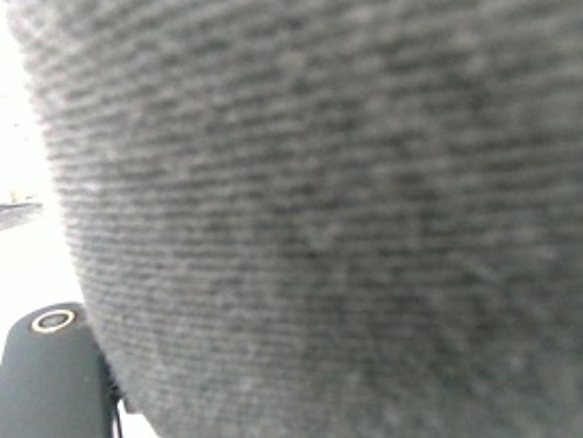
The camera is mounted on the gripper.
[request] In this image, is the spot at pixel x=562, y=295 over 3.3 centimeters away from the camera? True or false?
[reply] True
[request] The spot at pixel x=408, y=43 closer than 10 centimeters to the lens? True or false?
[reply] True
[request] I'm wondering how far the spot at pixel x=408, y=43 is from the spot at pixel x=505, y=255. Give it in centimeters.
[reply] 2.5 centimeters
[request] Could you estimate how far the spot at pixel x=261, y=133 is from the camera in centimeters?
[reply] 5.3 centimeters
